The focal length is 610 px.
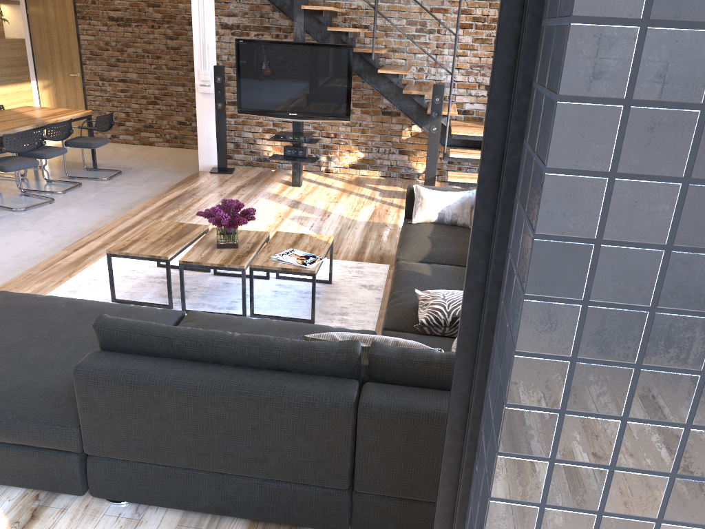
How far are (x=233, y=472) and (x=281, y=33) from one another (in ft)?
19.6

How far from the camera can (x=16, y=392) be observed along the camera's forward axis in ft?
7.45

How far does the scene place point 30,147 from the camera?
615cm

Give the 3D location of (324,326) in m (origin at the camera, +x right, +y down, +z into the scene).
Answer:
(-0.13, 0.25, 2.90)

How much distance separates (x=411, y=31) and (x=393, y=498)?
4944mm

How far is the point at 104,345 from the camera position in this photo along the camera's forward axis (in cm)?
217

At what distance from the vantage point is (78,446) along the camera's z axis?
217cm

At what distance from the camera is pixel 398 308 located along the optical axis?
10.3ft

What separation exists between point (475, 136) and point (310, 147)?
6.89ft

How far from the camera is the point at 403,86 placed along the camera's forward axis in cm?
701

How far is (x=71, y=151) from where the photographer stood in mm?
8907

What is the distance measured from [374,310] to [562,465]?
133 inches

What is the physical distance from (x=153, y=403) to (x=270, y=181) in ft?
16.9

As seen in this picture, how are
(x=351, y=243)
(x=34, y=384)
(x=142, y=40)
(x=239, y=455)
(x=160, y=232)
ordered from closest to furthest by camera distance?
(x=239, y=455) → (x=34, y=384) → (x=160, y=232) → (x=351, y=243) → (x=142, y=40)

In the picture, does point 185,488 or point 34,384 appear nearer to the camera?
point 185,488

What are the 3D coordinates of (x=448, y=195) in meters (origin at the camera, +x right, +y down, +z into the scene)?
(0.70, -0.57, 4.44)

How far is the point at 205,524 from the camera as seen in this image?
7.22 feet

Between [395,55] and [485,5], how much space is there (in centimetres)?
109

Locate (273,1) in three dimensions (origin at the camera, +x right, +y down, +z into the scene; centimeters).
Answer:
(-83, -287, 643)

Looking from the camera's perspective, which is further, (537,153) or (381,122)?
(381,122)

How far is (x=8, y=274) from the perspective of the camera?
468 centimetres

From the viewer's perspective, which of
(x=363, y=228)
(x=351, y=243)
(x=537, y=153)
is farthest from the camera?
(x=363, y=228)

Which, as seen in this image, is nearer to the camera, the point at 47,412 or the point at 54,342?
the point at 47,412
